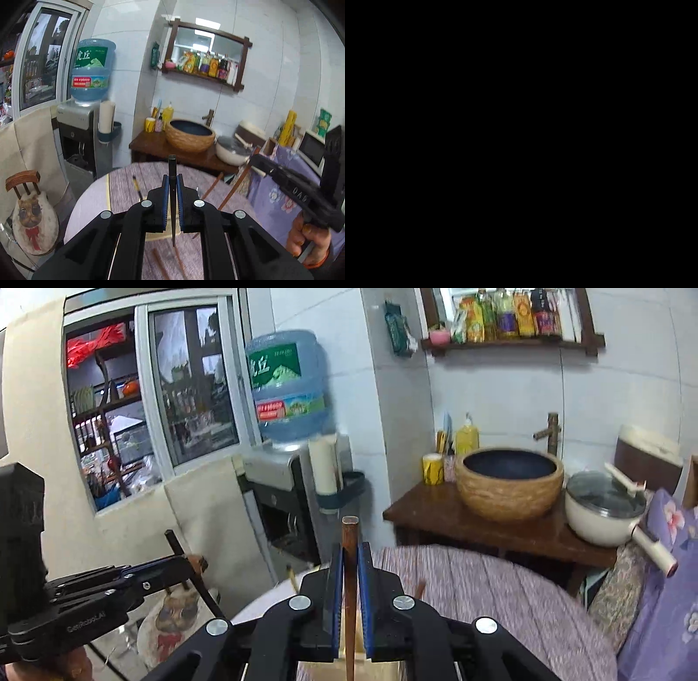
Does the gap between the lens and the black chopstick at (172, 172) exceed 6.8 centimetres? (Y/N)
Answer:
Y.
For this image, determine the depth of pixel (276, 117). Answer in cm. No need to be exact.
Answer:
106
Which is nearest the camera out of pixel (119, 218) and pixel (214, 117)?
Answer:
pixel (119, 218)
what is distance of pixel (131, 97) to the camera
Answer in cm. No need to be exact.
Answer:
79
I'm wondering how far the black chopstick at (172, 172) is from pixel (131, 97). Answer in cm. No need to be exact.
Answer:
80
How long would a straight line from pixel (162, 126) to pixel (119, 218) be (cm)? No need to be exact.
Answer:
108
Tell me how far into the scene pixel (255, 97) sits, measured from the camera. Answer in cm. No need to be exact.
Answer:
103
